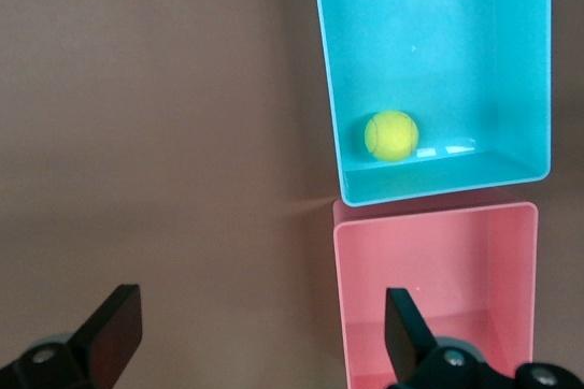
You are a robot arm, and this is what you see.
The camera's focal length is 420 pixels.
- The gripper should point straight at the tennis ball. How far must it move in each in-plane direction in cm? Number only. Positive means right and down.
= [13, -4]
- In the approach direction, what's the distance between the fingertips and the tennis ball in cm? Number only.
= 36
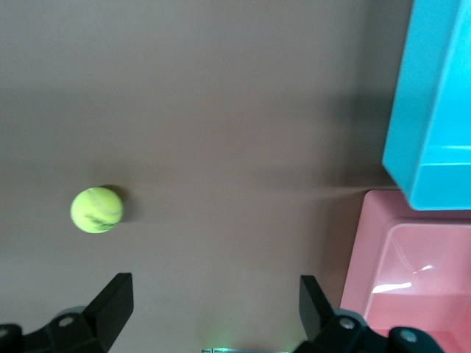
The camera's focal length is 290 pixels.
- The gripper should point straight at the blue bin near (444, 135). How far must it move in each in-plane direction in cm? Number only. Count right and down as positive.
= [30, -9]
- In the approach direction, what's the distance between the fingertips and the tennis ball in cm? Number only.
= 23
